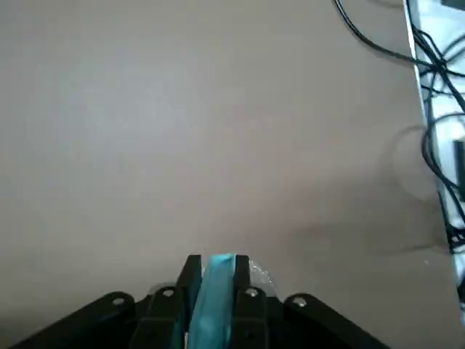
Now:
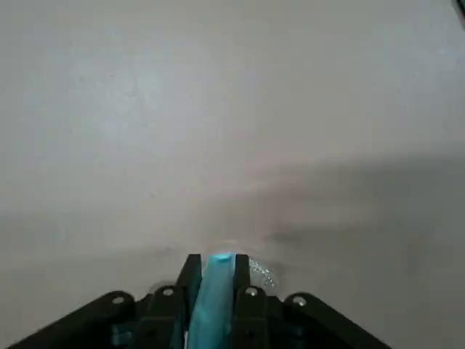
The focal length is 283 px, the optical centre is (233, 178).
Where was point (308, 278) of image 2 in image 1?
[276, 180]
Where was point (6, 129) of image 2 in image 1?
[81, 106]
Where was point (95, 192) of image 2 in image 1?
[140, 140]
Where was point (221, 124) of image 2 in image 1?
[214, 90]
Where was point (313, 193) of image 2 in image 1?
[273, 126]
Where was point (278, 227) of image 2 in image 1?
[255, 150]
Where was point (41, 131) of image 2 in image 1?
[104, 106]
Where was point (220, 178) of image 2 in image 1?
[217, 123]
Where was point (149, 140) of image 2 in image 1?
[172, 104]
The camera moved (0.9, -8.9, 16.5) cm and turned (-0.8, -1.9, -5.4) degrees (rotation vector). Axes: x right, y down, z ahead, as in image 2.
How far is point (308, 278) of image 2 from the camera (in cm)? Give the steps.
In image 1: (276, 180)
Lens distortion: small
With the camera's turn undone = (276, 180) rotated by (0.8, 1.9, 5.4) degrees = (285, 181)
Shift in y = 181 − 278 = -97 px
Pixels from centre = 181 − 178 = 3 px
Depth = (focal length × move down − pixels from centre × move ahead) / shift = (283 × (-8.9) − 3 × 16.5) / (-97) = (-2518.7 − 49.5) / (-97) = -2568.2 / (-97) = 26.5 cm
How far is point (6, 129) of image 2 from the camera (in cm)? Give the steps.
In image 1: (81, 106)
Lens distortion: small
With the camera's turn undone = (81, 106) rotated by (0.8, 1.9, 5.4) degrees = (100, 90)
Shift in x = 100 − 6 = 94 px
Pixels from centre = 100 − 233 = -133 px
Depth = (focal length × move right − pixels from centre × move ahead) / shift = (283 × 0.9 − (-133) × 16.5) / 94 = (254.7 − (-2194.5)) / 94 = 2449.2 / 94 = 26.1 cm
